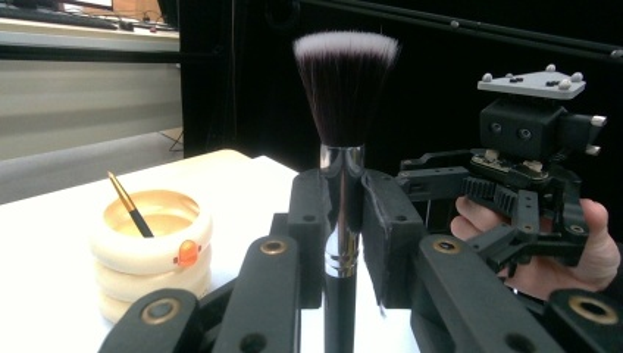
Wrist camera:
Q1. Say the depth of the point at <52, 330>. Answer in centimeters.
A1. 26.6 cm

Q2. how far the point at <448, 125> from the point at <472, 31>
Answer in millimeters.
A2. 277 mm

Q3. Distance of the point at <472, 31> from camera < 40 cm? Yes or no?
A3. no

